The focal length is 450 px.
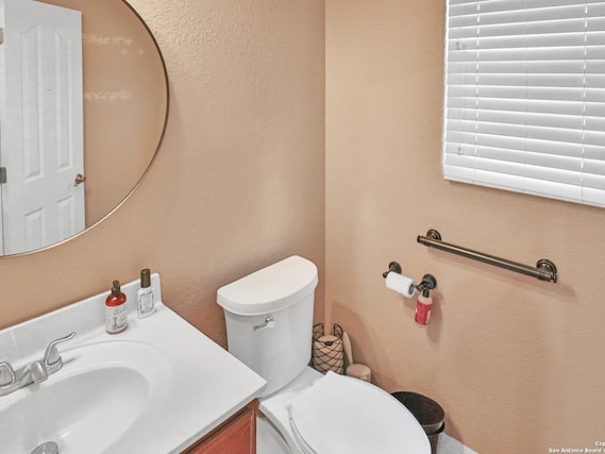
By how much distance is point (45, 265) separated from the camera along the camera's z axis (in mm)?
1199

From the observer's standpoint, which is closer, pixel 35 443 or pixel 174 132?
pixel 35 443

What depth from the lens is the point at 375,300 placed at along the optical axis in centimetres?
196

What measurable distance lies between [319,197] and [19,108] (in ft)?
3.99

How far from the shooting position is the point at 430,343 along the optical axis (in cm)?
181

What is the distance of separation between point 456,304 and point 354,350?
2.02 feet

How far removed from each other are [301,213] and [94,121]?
94cm

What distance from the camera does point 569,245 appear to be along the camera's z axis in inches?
54.6

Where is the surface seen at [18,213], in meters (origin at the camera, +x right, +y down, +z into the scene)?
(-0.71, -0.03, 1.11)

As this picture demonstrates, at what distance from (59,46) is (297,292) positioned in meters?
1.02

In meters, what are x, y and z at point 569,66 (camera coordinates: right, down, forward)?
(0.76, -0.46, 1.28)

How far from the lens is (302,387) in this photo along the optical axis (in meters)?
1.69

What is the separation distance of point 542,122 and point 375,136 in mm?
615

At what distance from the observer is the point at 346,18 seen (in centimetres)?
180

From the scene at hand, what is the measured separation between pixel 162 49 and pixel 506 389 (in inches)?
64.0

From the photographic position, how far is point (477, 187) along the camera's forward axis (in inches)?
61.2

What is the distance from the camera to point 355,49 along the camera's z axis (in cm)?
179

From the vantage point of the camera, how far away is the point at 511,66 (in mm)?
1395

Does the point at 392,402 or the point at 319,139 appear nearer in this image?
the point at 392,402

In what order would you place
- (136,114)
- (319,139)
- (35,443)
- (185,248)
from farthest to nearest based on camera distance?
(319,139)
(185,248)
(136,114)
(35,443)

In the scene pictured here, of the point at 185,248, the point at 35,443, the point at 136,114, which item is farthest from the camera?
the point at 185,248

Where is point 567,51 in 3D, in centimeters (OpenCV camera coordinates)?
(75, -50, 128)

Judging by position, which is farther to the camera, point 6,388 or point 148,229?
point 148,229
